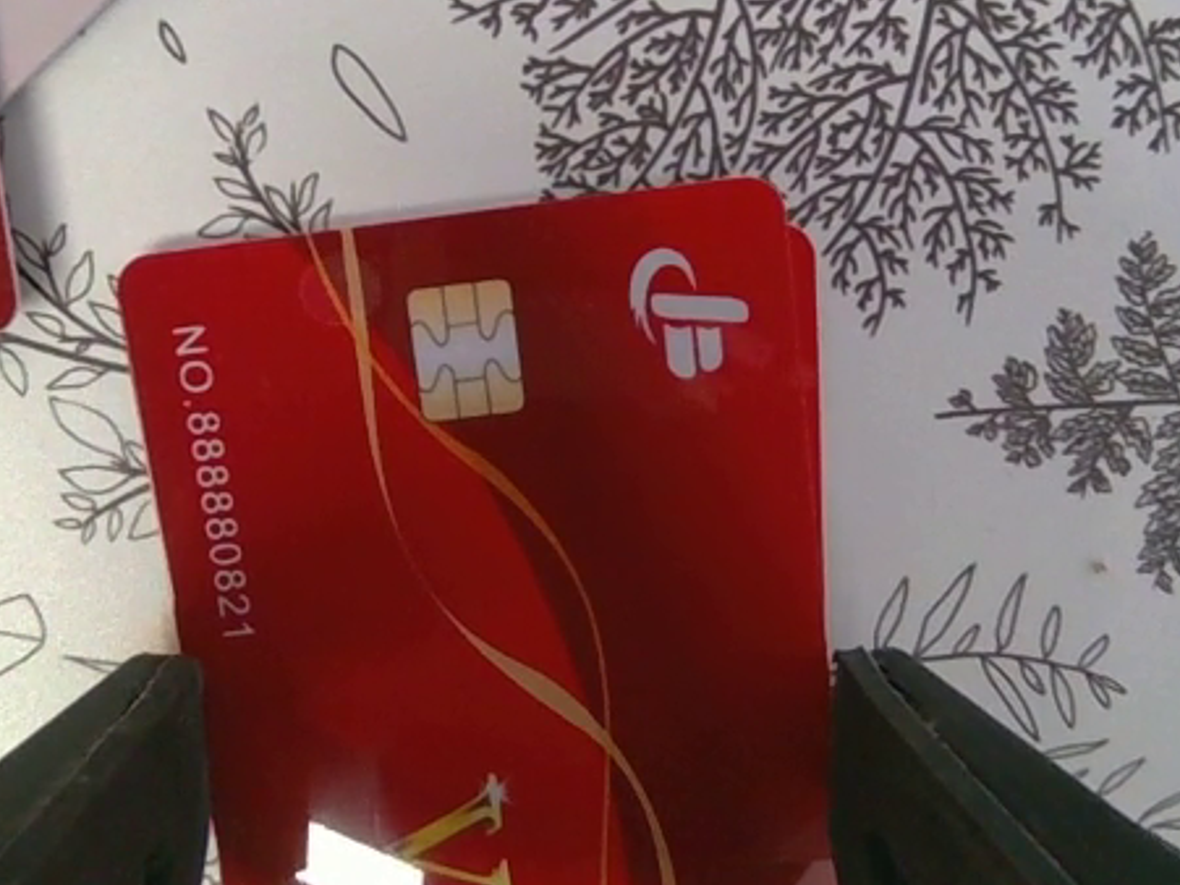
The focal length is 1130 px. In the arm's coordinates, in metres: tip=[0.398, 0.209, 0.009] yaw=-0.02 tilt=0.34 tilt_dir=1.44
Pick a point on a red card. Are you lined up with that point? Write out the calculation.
Red card: pixel (474, 404)
Where the gripper would land: (529, 713)
Error right in the image ~ -0.005 m
Error up in the image ~ 0.027 m
Image right, in the arm's axes = (cos(yaw), sin(yaw)) = (cos(-0.02), sin(-0.02)) = (1.000, -0.020)
Image up, in the arm's axes = (-sin(yaw), cos(yaw)) = (0.020, 1.000)
Move = error right * image right + error up * image up = -0.005 * (1.000, -0.020) + 0.027 * (0.020, 1.000) = (-0.004, 0.027) m
New position = tip + move = (0.398, 0.209) + (-0.004, 0.027) = (0.394, 0.236) m
Length of the move = sqrt((-0.004)**2 + 0.027**2) = 0.027 m
Lined up (within 0.02 m)? 0.027 >= 0.02, so no
